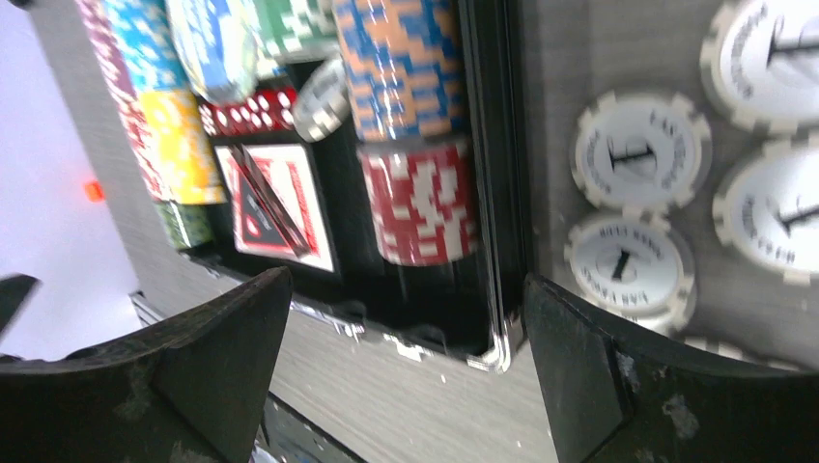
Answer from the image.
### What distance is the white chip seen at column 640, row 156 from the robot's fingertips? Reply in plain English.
The Euclidean distance from the gripper fingertips to the white chip seen at column 640, row 156 is 3.4 inches.

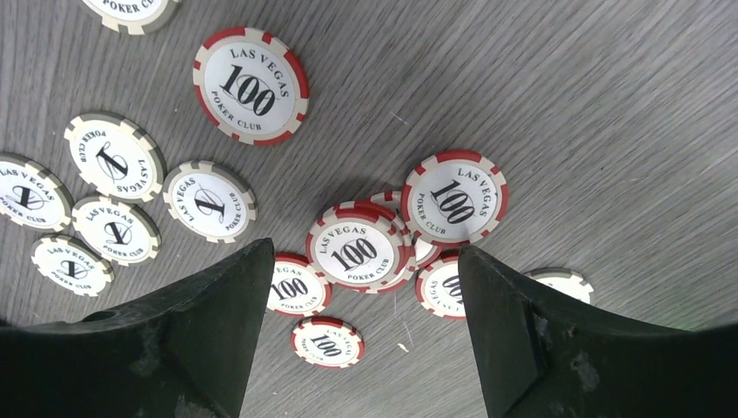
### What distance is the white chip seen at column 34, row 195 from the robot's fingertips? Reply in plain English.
The Euclidean distance from the gripper fingertips to the white chip seen at column 34, row 195 is 5.8 inches.

